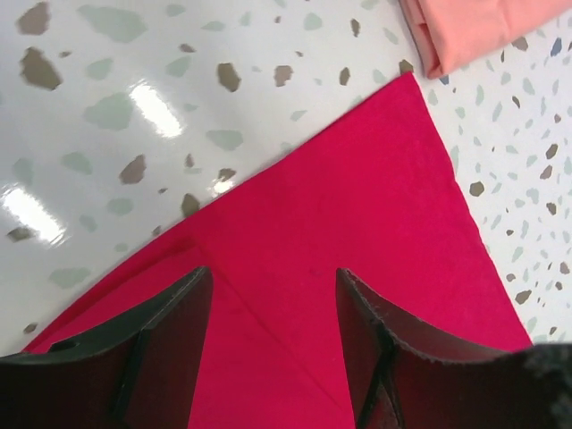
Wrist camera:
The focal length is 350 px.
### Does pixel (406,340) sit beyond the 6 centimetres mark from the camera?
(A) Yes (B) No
(A)

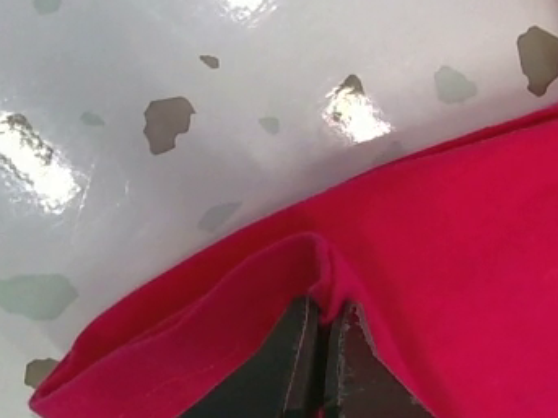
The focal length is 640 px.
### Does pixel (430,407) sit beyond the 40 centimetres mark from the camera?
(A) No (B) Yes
(A)

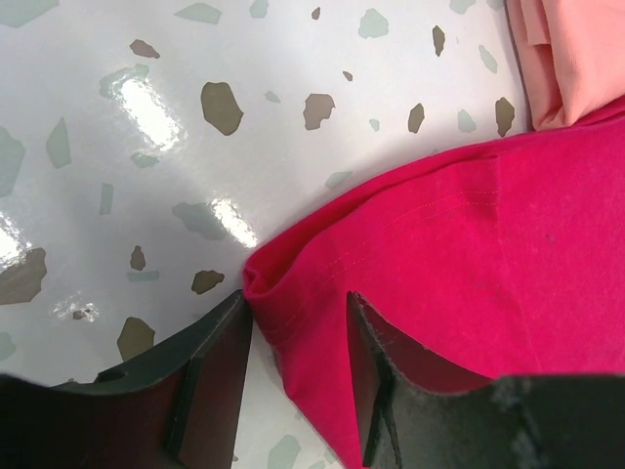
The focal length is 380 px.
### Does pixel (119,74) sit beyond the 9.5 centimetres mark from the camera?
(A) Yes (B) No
(A)

